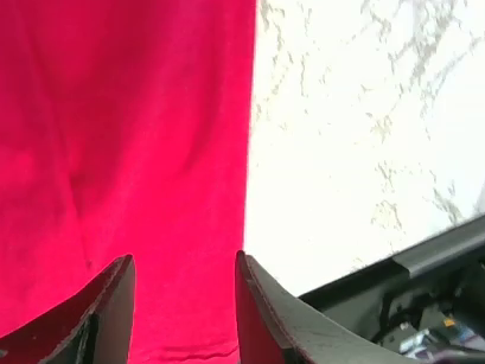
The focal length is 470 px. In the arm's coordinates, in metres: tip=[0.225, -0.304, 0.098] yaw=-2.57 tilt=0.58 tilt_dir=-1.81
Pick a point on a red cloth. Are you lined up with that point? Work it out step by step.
Red cloth: pixel (26, 89)
Where the gripper would land: (107, 175)
Offset right in the picture ≈ -0.030 m
Offset up in the picture ≈ 0.044 m
Picture right, in the arm's axes = (cos(yaw), sin(yaw)) = (cos(-2.57), sin(-2.57)) = (-0.841, -0.541)
Picture up, in the arm's axes = (-sin(yaw), cos(yaw)) = (0.541, -0.841)
Move = offset right * picture right + offset up * picture up = -0.030 * (-0.841, -0.541) + 0.044 * (0.541, -0.841) = (0.049, -0.021) m
Goal = tip + move = (0.225, -0.304) + (0.049, -0.021) = (0.274, -0.325) m
Length of the move = sqrt(0.049^2 + (-0.021)^2) = 0.053 m
Lined up (within 0.02 m)? 0.053 >= 0.02, so no
